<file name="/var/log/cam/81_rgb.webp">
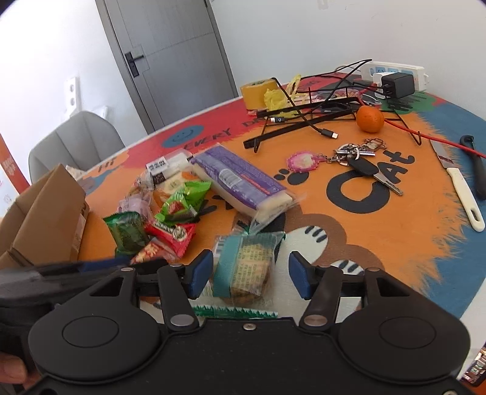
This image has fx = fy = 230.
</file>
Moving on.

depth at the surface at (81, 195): 290 millimeters
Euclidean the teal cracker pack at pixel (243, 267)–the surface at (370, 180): 170 millimeters
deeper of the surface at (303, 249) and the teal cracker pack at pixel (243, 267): the surface at (303, 249)
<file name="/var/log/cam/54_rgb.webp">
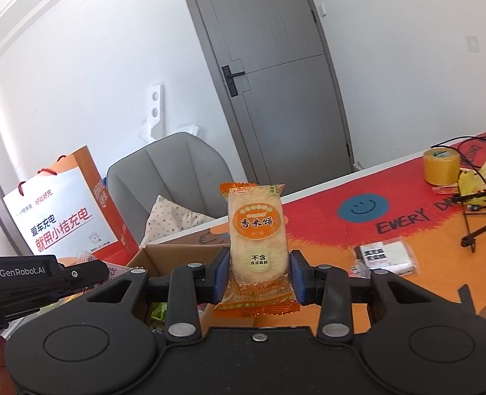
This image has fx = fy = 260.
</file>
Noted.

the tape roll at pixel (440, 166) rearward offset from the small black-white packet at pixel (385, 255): 91 millimeters
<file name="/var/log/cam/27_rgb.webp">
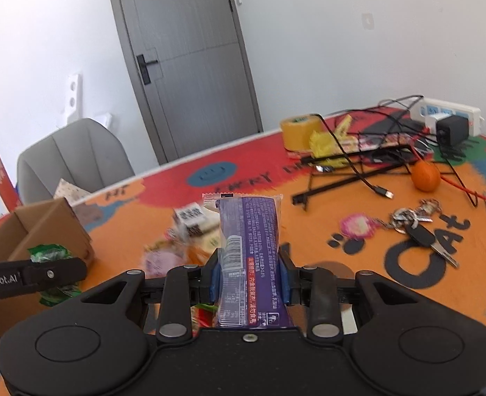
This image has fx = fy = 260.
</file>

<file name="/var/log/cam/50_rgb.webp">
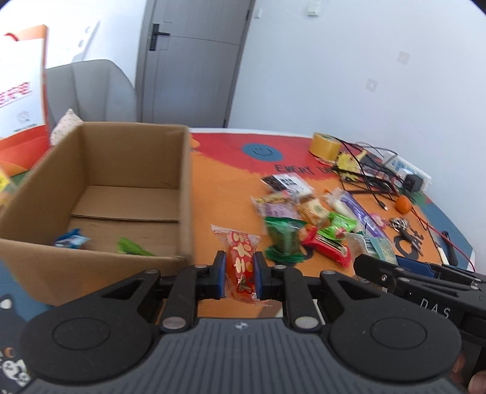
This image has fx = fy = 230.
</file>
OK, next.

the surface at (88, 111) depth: 694 millimeters
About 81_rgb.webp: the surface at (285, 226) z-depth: 206 millimeters
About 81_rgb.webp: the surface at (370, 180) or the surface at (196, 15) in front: the surface at (370, 180)
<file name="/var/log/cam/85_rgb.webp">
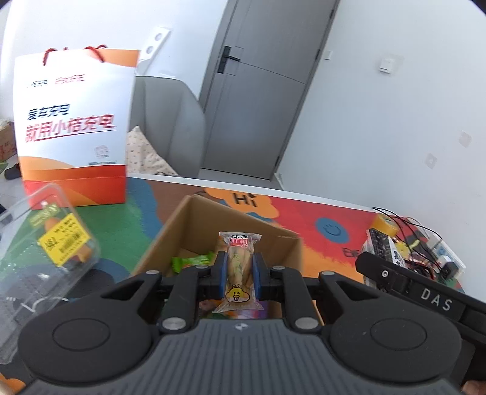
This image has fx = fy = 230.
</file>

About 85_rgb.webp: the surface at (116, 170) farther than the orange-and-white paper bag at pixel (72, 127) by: 86 millimeters
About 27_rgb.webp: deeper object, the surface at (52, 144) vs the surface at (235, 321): the surface at (52, 144)
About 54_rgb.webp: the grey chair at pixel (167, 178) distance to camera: 988 millimeters
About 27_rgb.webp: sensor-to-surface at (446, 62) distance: 415 millimeters
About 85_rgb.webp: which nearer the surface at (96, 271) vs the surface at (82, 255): the surface at (82, 255)
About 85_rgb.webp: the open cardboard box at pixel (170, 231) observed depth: 242 millimeters
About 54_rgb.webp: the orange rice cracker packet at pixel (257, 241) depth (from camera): 134 millimeters
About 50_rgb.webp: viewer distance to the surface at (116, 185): 297 millimeters
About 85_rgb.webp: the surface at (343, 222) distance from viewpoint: 560 millimeters
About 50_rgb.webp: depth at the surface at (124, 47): 1268 millimeters
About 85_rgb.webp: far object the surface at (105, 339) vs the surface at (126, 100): the surface at (126, 100)
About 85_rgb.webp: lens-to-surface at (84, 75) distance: 220 millimeters
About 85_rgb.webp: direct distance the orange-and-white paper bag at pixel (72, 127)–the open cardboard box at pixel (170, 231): 225 millimeters
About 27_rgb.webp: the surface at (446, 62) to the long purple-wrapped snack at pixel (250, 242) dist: 657 millimeters
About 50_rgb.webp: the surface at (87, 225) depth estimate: 230 millimeters
